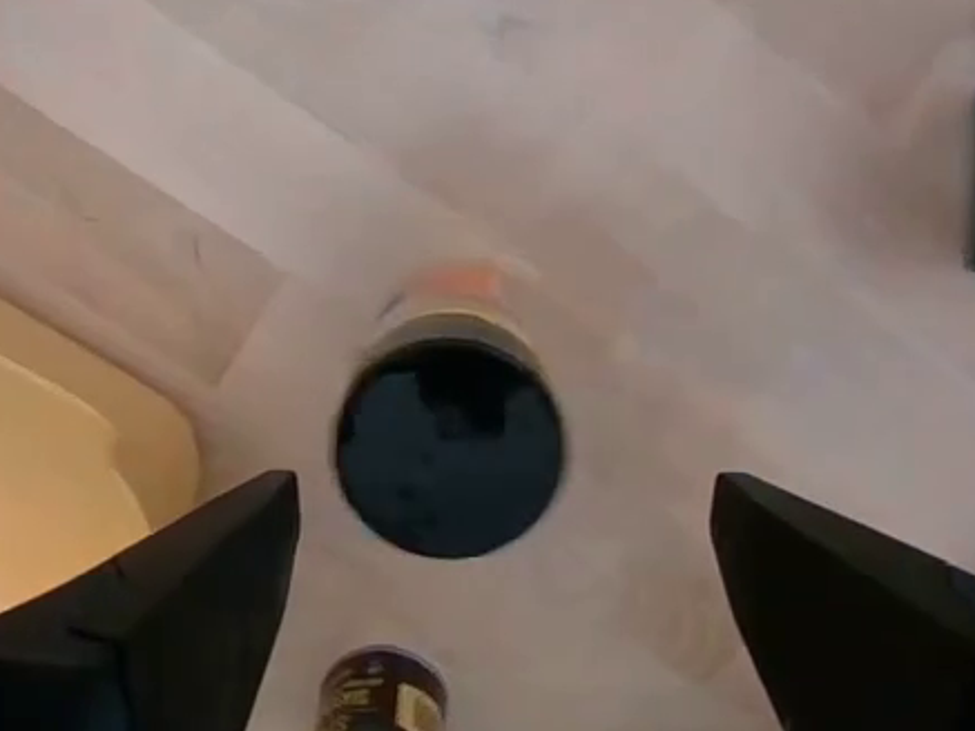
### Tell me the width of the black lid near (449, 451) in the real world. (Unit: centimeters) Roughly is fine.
4 cm.

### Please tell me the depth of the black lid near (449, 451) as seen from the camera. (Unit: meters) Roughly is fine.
0.13 m.

